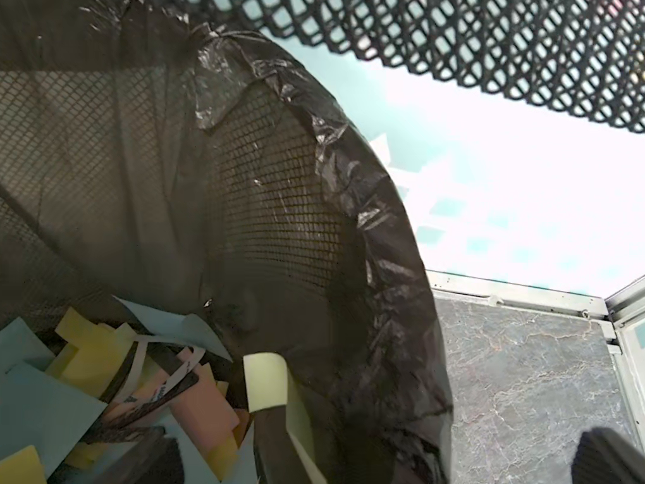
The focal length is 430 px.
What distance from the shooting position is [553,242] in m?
0.44

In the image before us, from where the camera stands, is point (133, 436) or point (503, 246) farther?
point (503, 246)

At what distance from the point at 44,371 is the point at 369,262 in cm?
30.6

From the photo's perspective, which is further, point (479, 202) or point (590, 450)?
point (479, 202)

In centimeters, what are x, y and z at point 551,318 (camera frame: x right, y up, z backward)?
(28.2, -8.7, -49.0)

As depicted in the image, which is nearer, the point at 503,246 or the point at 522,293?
the point at 503,246

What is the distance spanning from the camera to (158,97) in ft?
0.59

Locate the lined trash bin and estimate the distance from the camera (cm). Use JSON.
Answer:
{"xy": [409, 252], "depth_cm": 12.0}

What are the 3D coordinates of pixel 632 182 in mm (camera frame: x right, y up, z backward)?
(293, 52, -364)

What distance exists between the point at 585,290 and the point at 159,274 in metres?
0.51

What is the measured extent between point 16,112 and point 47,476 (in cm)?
20.6

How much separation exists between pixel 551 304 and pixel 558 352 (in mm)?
62

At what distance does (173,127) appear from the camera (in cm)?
18.7

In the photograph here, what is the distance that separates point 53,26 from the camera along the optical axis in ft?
0.55

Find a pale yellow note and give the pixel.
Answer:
(265,379)

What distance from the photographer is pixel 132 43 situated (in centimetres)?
16.7

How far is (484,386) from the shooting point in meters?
0.43

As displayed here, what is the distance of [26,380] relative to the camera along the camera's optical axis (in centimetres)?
31.9

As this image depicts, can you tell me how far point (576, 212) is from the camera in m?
0.40
